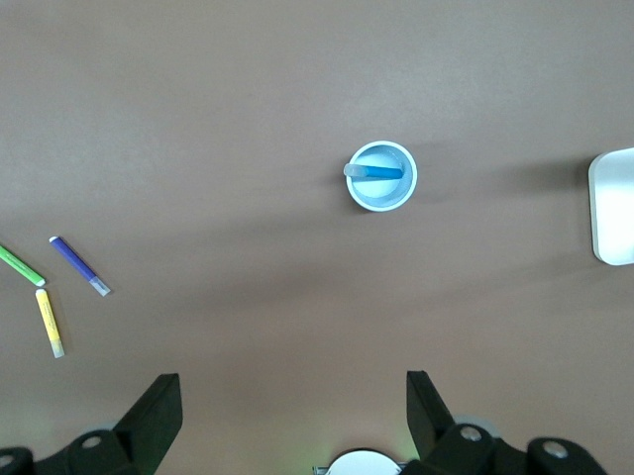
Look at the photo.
**Current distance from fingertips to the blue marker at (376, 173) in cm? Digits only.**
39.7

